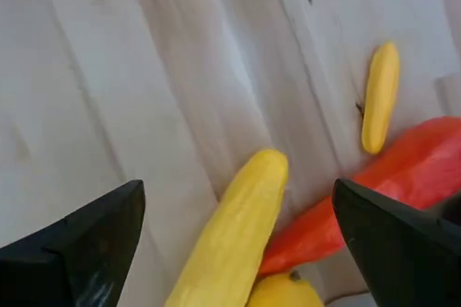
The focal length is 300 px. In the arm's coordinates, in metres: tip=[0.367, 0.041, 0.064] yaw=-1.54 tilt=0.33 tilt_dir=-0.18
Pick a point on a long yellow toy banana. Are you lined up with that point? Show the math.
Long yellow toy banana: pixel (237, 222)
Where the gripper would land: (220, 171)
Offset right in the picture ≈ 0.006 m
Offset up in the picture ≈ -0.023 m
Picture right, in the arm's axes = (cos(yaw), sin(yaw)) = (cos(-1.54), sin(-1.54)) = (0.031, -1.000)
Picture up, in the arm's axes = (-sin(yaw), cos(yaw)) = (1.000, 0.031)
Move = offset right × picture right + offset up × picture up = 0.006 × (0.031, -1.000) + (-0.023) × (1.000, 0.031) = (-0.023, -0.007) m
New position = tip + move = (0.367, 0.041) + (-0.023, -0.007) = (0.344, 0.034) m
Distance to move = √((-0.023)² + (-0.007)²) = 0.024 m
Lined up (within 0.02 m)? 0.024 ≥ 0.02, so no
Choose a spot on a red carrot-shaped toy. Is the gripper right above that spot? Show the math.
Red carrot-shaped toy: pixel (392, 183)
Where the gripper would land: (220, 171)
Offset right in the picture ≈ 0.092 m
Offset up in the picture ≈ -0.005 m
Picture right, in the arm's axes = (cos(yaw), sin(yaw)) = (cos(-1.54), sin(-1.54)) = (0.031, -1.000)
Picture up, in the arm's axes = (-sin(yaw), cos(yaw)) = (1.000, 0.031)
Move = offset right × picture right + offset up × picture up = 0.092 × (0.031, -1.000) + (-0.005) × (1.000, 0.031) = (-0.002, -0.092) m
New position = tip + move = (0.367, 0.041) + (-0.002, -0.092) = (0.365, -0.051) m
Distance to move = √((-0.002)² + (-0.092)²) = 0.092 m
Lined up (within 0.02 m)? 0.092 ≥ 0.02, so no
